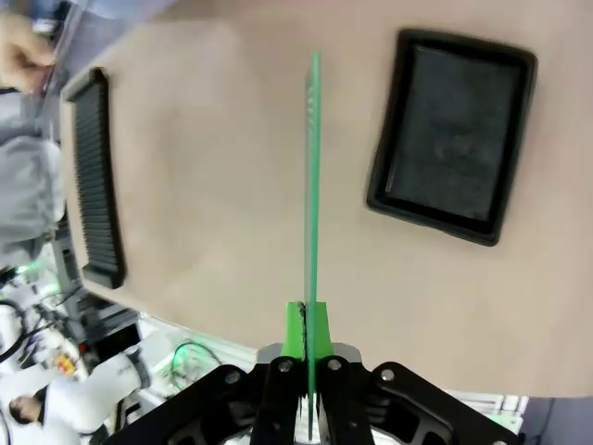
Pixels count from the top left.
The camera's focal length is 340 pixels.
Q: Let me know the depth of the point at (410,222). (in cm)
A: roughly 31.1 centimetres
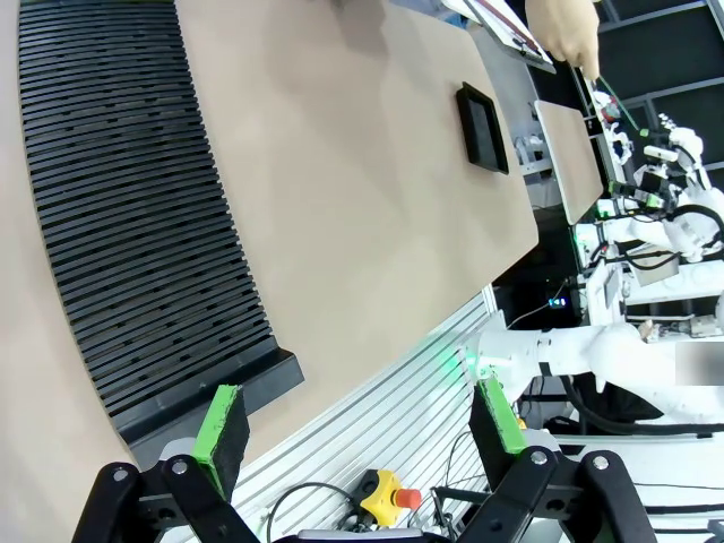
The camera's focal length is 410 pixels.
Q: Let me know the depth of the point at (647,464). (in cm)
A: roughly 181.9 centimetres
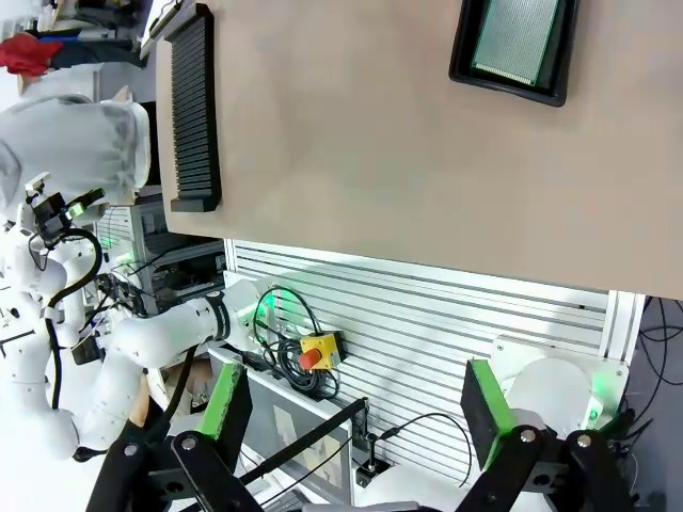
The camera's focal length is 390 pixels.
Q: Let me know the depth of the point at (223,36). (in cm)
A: roughly 69.2 centimetres
